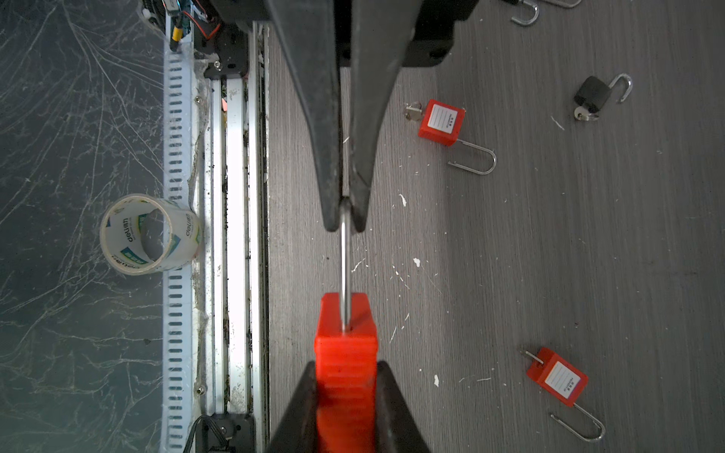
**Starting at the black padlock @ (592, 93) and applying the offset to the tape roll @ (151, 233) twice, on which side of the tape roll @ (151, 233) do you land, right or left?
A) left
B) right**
A)

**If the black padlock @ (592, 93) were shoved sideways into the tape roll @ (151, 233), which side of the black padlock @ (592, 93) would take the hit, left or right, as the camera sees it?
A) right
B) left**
B)

